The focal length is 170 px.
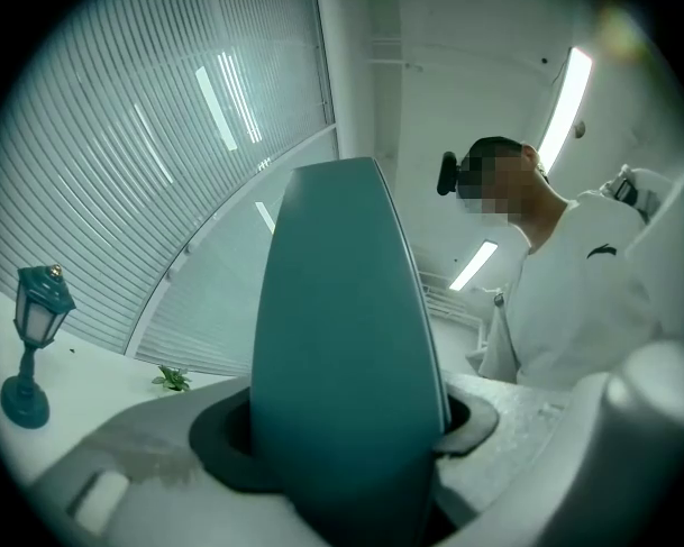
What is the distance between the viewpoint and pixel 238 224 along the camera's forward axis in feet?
1.904

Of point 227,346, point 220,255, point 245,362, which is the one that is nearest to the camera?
point 220,255

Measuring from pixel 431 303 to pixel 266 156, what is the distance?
347.0cm

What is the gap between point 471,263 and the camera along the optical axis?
2087 mm

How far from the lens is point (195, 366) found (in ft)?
1.570

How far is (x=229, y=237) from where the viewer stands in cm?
55.6

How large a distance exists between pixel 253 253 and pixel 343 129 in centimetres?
112.9

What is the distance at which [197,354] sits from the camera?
48.7cm

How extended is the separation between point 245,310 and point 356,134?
1643 mm

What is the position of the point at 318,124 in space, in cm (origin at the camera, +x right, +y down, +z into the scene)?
(-14.2, -90.4, 83.6)

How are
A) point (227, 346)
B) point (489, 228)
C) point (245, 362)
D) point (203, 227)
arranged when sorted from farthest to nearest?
point (489, 228) → point (245, 362) → point (227, 346) → point (203, 227)

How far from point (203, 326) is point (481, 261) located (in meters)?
2.834

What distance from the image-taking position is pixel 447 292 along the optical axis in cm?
304.1

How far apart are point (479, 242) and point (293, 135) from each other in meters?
2.608

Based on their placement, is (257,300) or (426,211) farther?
(426,211)

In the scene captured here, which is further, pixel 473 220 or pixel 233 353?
pixel 473 220

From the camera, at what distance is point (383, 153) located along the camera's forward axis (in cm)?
183.0

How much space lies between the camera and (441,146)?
1.446 meters

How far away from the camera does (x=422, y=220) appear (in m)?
2.280

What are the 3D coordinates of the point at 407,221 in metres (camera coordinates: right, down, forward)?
(0.981, -0.788, 2.423)

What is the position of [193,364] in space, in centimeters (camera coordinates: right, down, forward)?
(-56.5, 33.9, 47.0)

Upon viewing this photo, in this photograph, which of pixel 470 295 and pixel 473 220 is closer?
pixel 473 220

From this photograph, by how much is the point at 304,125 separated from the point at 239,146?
1.519 ft
